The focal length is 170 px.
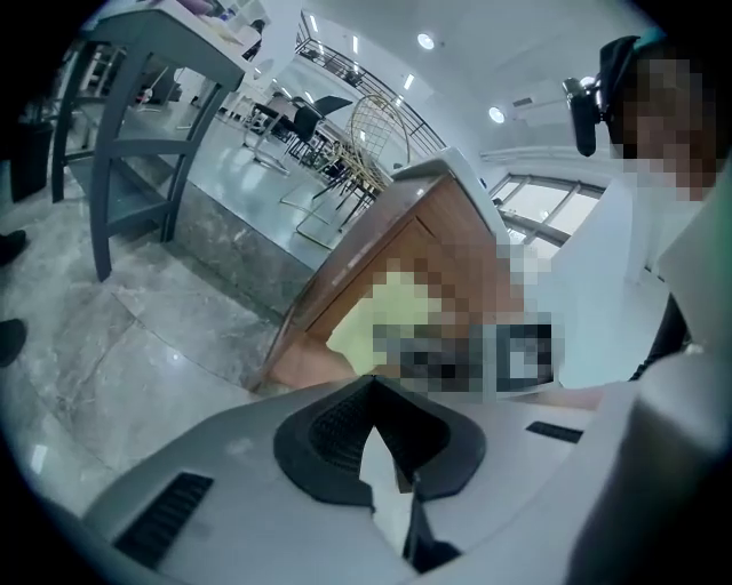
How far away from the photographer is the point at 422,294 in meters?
0.195

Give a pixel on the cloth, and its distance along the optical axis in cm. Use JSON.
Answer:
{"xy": [394, 315], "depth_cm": 20.0}

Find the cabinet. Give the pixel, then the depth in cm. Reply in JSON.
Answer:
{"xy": [389, 256], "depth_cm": 24.0}

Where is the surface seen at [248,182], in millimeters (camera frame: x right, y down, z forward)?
(-693, -632, 771)

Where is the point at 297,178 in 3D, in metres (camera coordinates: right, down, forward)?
(-0.792, -1.257, 1.629)

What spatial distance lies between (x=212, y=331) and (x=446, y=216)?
0.746m

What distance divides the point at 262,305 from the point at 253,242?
28.8cm

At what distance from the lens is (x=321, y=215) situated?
1.241m

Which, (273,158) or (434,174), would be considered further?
(273,158)

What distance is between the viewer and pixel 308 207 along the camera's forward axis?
3.785 ft

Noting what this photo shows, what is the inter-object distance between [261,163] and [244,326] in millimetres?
1459

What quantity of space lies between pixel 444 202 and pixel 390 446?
0.829ft

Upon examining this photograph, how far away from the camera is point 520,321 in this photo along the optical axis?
0.356 feet

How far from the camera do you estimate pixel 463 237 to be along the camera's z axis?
22.5 cm

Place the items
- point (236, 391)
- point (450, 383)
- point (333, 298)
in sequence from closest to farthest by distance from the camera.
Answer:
point (450, 383) → point (333, 298) → point (236, 391)

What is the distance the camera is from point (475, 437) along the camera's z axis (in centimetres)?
4.3

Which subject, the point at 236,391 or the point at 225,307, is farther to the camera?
the point at 225,307

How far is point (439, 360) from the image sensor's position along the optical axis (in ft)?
0.494

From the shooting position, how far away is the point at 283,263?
624 millimetres
